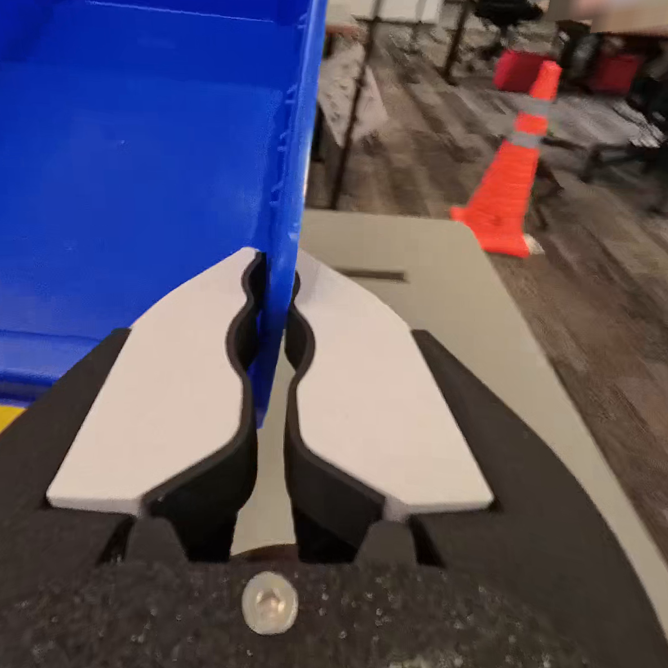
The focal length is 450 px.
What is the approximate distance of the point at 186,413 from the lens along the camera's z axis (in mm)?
75

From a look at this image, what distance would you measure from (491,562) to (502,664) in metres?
0.013

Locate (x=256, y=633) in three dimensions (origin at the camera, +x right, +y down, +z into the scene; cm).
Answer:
(-0.9, 3.1, 5.0)

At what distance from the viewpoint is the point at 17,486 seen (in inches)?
2.42

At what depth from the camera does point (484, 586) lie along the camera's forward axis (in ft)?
0.198

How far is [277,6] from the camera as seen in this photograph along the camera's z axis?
0.277 metres

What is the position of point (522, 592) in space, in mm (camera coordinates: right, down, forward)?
(21, 30, 61)

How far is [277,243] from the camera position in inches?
4.49

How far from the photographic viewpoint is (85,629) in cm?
4.7

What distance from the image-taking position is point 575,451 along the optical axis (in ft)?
1.549

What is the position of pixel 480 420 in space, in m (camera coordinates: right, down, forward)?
(0.023, 0.013, 0.082)

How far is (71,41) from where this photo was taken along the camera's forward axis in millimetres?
253

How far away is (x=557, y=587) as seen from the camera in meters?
0.062
